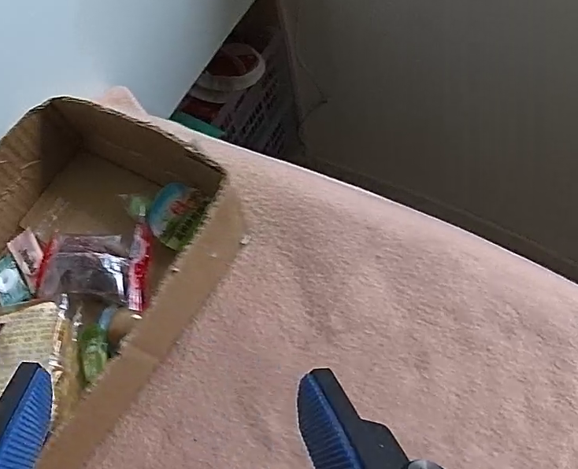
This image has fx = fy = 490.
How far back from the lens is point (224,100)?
Its depth is about 72.9cm.
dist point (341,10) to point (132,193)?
About 48.0cm.
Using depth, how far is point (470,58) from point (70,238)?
That's roughly 57.9cm.
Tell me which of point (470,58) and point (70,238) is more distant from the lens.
It would be point (470,58).
